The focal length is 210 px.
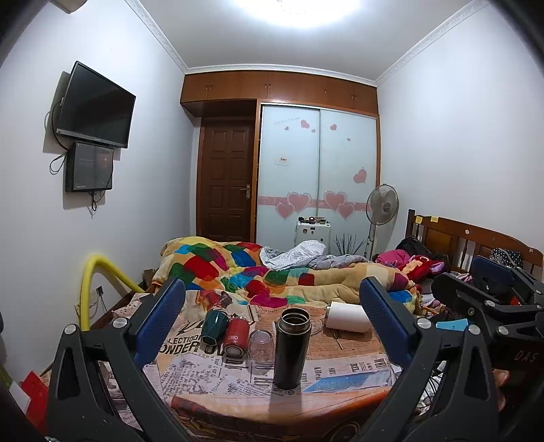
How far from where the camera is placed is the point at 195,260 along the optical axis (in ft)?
3.235

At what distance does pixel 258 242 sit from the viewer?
2.489 m

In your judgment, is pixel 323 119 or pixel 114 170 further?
pixel 323 119

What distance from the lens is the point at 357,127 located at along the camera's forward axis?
7.487 ft

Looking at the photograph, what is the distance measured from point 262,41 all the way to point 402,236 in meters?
2.481

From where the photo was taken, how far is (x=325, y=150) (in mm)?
2334

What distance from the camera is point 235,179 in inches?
116.69

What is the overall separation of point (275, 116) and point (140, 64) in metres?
1.638

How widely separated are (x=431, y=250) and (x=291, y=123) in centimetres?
199.0

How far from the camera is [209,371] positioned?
0.384m

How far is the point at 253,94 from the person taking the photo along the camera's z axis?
7.171 ft

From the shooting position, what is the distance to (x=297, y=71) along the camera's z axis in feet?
6.941

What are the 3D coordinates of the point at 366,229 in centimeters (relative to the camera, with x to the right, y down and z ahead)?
(117.9, 12.9, 243.8)

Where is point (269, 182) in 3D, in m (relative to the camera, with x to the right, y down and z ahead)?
(-0.040, -0.431, 2.397)

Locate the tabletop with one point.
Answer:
(340,398)

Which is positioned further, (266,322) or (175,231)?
(175,231)

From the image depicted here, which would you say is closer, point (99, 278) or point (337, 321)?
point (337, 321)

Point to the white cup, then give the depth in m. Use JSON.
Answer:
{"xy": [346, 317], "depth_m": 0.521}

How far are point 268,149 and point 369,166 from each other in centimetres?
126.3
